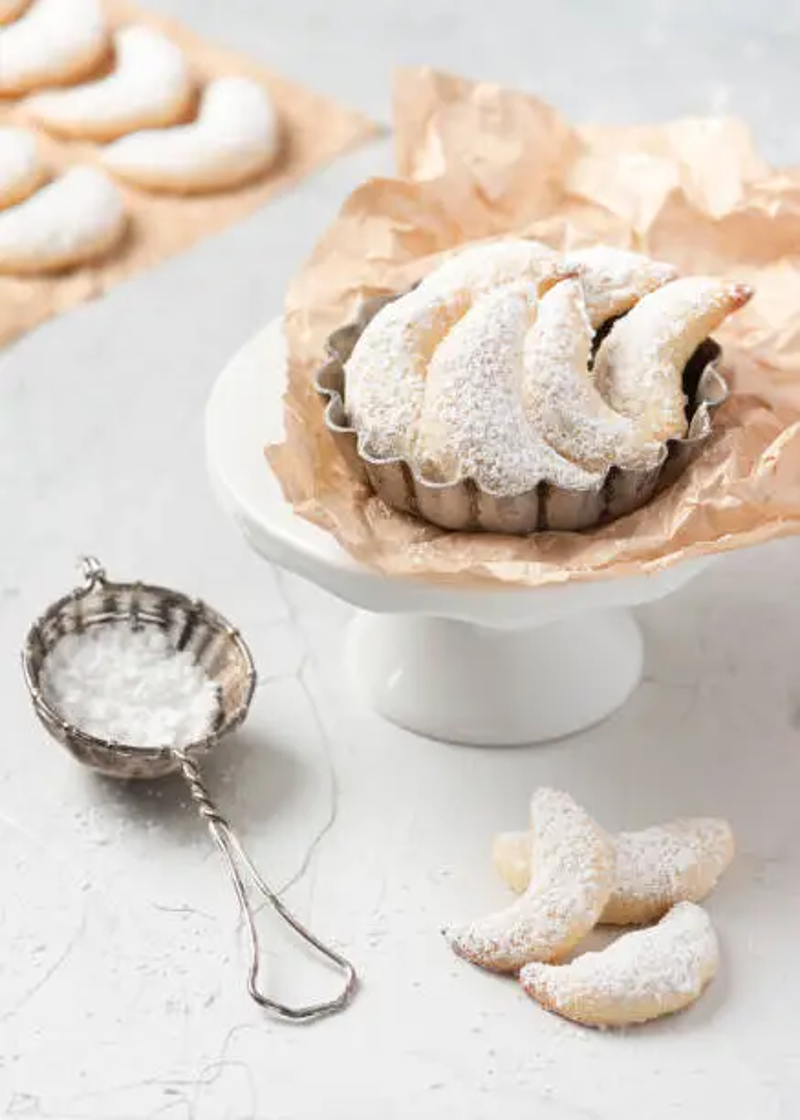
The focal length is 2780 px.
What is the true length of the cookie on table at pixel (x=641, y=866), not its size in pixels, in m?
Approx. 0.061m
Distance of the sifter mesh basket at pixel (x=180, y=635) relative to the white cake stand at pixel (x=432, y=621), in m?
Approx. 0.073m
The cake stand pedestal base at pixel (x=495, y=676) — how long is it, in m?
Approx. 0.081m
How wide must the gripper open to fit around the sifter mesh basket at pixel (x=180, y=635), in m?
Approx. 0.067m
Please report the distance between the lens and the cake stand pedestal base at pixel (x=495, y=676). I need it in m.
Approx. 0.795m
